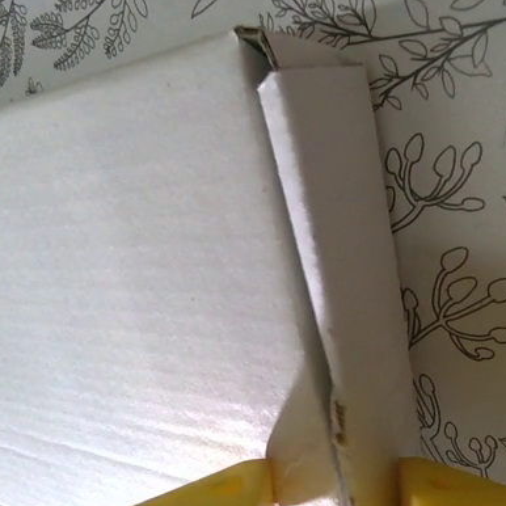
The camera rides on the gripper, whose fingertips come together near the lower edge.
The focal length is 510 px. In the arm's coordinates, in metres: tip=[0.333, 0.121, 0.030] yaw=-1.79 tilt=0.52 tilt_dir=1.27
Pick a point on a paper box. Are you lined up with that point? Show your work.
Paper box: at (155, 302)
Going straight down, the gripper lands at: (335, 483)
Offset right in the image ≈ -0.034 m
Offset up in the image ≈ 0.031 m
Image right, in the arm's axes = (cos(yaw), sin(yaw)) = (cos(-1.79), sin(-1.79)) = (-0.217, -0.976)
Image up, in the arm's axes = (-sin(yaw), cos(yaw)) = (0.976, -0.217)
Move = offset right × image right + offset up × image up = -0.034 × (-0.217, -0.976) + 0.031 × (0.976, -0.217) = (0.038, 0.026) m
New position = tip + move = (0.333, 0.121) + (0.038, 0.026) = (0.371, 0.147) m
Length of the move = √(0.038² + 0.026²) = 0.046 m
Lined up (within 0.02 m)? 0.046 ≥ 0.02, so no
